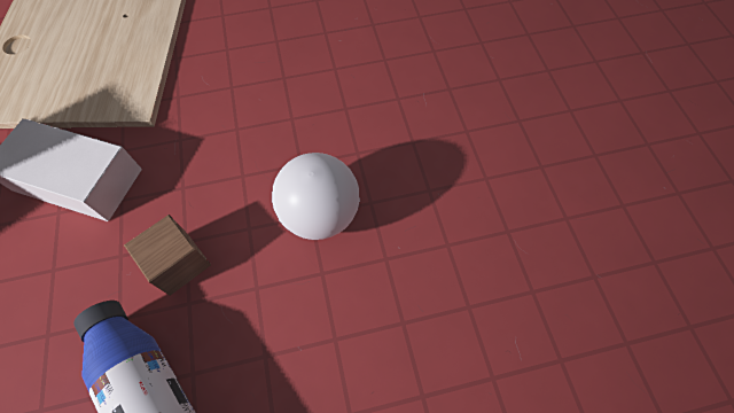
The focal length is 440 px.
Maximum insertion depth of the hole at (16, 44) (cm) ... 0.4
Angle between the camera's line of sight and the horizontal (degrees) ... 64
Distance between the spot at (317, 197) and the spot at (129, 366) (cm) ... 15.8
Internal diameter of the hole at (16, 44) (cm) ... 2.7
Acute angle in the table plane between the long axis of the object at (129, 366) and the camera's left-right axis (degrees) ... 52
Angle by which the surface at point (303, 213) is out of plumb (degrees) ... 38
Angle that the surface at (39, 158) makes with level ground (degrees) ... 0
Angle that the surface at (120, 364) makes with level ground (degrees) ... 16
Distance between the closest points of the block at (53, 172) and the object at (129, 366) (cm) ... 8.2
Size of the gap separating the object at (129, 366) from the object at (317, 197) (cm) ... 11.8
